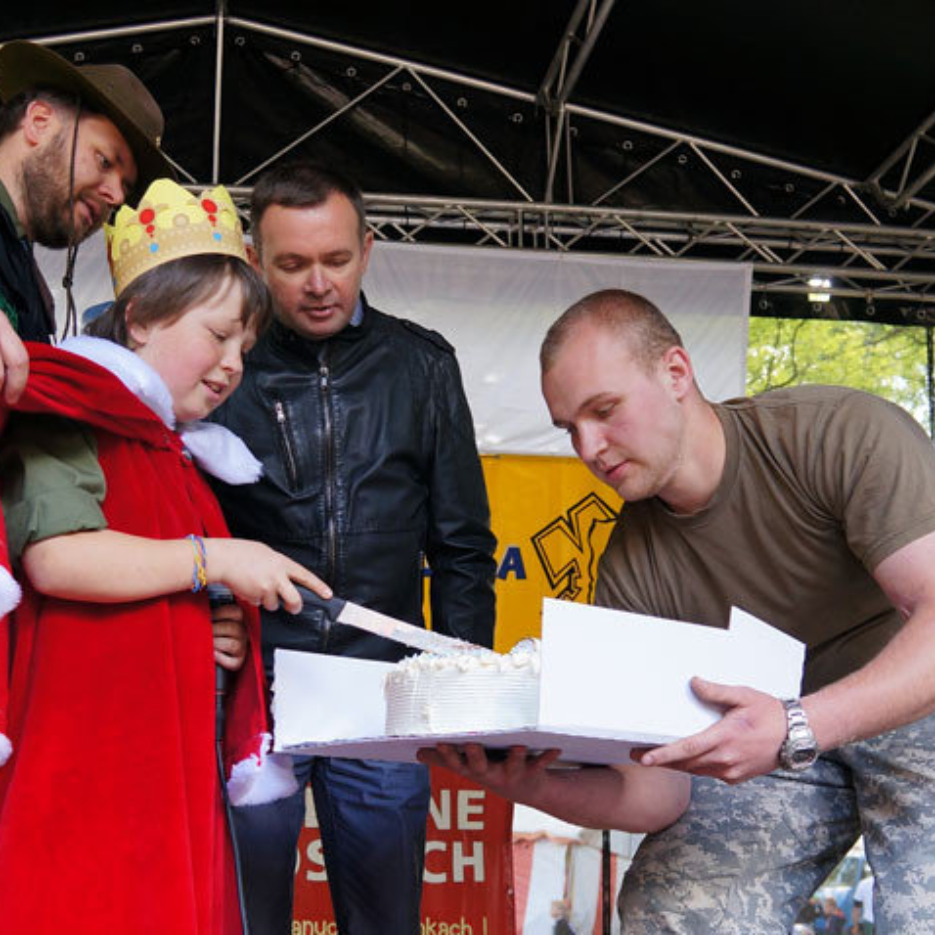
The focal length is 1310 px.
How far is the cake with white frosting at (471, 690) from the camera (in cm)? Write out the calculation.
Opposite edges: (385, 702), (539, 682)
Real size ≈ 19.3 cm
Apparent size = √((539 − 385)² + (702 − 682)²) = 155 px
Depth = focal length × real size ÷ apparent size = 1310 × 19.3 ÷ 155 = 163.1 cm
